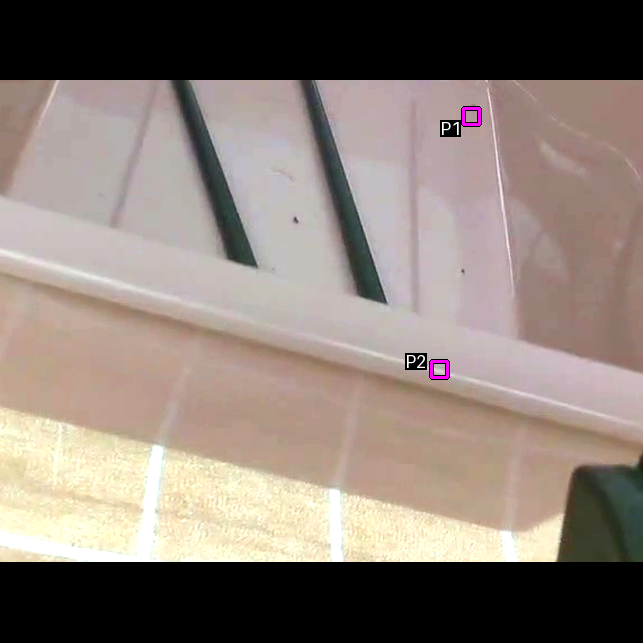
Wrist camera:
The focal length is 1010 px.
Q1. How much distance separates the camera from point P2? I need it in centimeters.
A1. Approx. 18.7 cm

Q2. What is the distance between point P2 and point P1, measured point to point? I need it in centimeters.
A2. Approx. 25.3 cm

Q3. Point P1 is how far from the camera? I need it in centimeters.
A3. Approx. 41.9 cm

